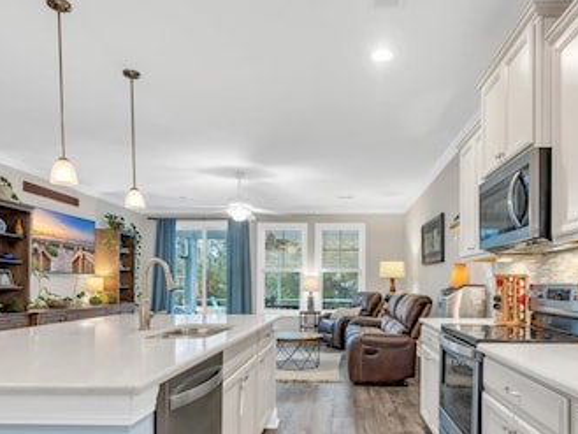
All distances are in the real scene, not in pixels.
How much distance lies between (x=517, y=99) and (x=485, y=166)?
54 cm

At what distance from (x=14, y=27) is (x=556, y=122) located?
308cm

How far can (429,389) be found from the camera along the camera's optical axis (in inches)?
117

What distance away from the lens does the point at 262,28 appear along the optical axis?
9.15ft

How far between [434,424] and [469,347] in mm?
1154

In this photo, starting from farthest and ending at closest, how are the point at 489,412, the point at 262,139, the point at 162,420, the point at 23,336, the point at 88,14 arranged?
the point at 262,139, the point at 88,14, the point at 23,336, the point at 489,412, the point at 162,420

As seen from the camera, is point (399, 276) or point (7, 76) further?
point (399, 276)

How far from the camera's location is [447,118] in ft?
13.0

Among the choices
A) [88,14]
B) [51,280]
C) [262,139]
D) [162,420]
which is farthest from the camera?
[51,280]

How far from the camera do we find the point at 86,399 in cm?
124

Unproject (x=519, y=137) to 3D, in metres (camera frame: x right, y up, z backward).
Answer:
(1.18, 0.39, -2.17)

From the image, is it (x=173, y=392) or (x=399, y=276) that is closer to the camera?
(x=173, y=392)

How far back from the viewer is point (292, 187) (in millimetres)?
6878

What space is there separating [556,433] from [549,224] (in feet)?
3.40

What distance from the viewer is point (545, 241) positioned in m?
1.93

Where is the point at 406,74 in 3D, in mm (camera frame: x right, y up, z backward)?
(867, 992, -3208)

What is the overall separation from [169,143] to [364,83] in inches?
98.5

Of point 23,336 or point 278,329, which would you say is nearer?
point 23,336

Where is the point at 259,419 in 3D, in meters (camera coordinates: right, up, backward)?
(-0.20, -1.43, -2.90)

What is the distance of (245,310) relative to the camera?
854 cm

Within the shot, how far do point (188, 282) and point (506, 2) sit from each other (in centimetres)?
788

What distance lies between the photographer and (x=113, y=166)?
611 centimetres

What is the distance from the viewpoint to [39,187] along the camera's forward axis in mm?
6424
